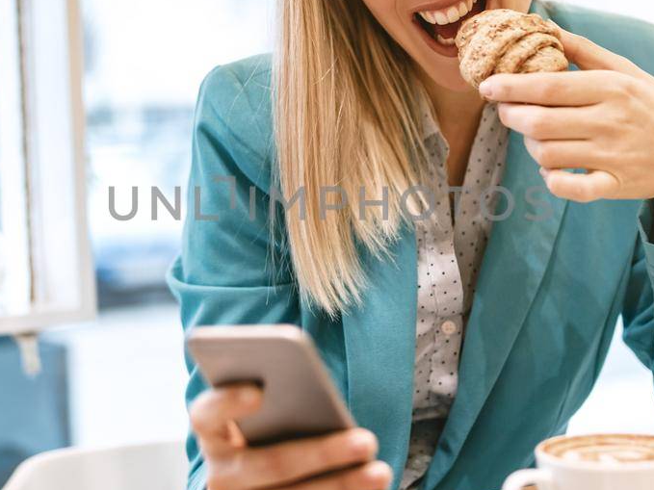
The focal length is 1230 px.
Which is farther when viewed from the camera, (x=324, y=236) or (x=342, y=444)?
(x=324, y=236)

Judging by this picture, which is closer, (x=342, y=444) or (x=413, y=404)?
(x=342, y=444)

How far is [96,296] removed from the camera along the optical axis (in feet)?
5.81

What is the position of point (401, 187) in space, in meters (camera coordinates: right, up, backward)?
(0.08, 0.06, -1.27)

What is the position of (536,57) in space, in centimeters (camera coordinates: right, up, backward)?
(18, 16, -105)

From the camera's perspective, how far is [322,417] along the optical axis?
2.39ft

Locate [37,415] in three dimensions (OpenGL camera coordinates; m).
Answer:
(-0.45, -0.26, -1.89)

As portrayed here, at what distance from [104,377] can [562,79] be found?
4.00 feet

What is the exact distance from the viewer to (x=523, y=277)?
1.27 meters

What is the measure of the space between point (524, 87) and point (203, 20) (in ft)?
3.65

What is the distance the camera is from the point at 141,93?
1.94 m

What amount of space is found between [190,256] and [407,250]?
0.23m

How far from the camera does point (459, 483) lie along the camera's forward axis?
4.24 feet

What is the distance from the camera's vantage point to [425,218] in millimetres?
1310

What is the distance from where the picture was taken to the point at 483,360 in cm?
126

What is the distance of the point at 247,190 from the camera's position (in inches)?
51.1

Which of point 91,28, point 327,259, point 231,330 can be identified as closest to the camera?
point 231,330

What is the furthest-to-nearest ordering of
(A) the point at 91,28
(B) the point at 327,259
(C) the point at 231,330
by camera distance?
(A) the point at 91,28
(B) the point at 327,259
(C) the point at 231,330

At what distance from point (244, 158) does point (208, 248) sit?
11 centimetres

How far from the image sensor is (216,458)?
31.6 inches

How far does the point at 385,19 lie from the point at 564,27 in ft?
0.97

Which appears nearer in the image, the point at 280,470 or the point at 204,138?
the point at 280,470

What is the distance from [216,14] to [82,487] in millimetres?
881
